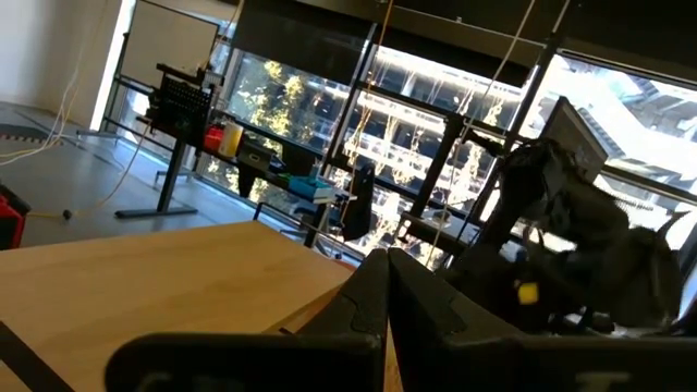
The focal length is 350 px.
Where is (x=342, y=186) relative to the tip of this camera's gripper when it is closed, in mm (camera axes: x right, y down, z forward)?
(-97, -140, 3206)

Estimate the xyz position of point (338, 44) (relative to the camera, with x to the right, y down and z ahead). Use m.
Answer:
(-0.127, -1.451, 3.278)

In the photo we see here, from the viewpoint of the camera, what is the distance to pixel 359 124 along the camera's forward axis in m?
3.284

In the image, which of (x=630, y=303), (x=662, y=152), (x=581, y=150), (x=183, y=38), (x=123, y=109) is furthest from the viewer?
(x=123, y=109)

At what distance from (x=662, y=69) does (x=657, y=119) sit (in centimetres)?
40.6

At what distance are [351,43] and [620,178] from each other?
2.516m

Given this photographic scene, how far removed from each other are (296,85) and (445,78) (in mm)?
1421

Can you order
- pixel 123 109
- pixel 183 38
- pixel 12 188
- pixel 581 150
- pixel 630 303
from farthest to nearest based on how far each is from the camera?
1. pixel 123 109
2. pixel 183 38
3. pixel 12 188
4. pixel 581 150
5. pixel 630 303

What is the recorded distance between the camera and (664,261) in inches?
11.04

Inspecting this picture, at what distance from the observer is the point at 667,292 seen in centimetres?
27.4

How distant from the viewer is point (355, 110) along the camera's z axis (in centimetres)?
328.5

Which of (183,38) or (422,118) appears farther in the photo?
(183,38)

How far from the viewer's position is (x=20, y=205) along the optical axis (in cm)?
153.4

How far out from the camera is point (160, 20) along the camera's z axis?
3.838 meters

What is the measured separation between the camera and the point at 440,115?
305.6 cm

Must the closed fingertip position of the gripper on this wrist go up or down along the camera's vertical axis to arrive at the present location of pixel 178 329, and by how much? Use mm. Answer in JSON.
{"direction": "down", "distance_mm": 82}

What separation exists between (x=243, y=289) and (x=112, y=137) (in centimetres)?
463.4

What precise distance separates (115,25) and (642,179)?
543.5cm

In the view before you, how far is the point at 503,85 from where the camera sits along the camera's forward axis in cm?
286.9

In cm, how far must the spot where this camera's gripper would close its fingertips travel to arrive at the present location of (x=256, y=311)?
26.0

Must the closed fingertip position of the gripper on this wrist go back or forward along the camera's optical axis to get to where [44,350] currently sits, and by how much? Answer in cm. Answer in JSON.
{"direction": "forward", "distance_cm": 10.1}

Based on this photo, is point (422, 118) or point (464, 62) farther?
point (422, 118)

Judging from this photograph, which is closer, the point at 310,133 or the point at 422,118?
the point at 422,118

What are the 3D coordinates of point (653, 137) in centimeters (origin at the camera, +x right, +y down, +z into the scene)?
(229.1, -46.9, 264.2)

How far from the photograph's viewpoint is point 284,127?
11.596 ft

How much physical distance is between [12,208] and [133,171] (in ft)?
7.094

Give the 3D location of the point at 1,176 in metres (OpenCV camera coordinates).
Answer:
(-2.423, -0.157, 2.417)
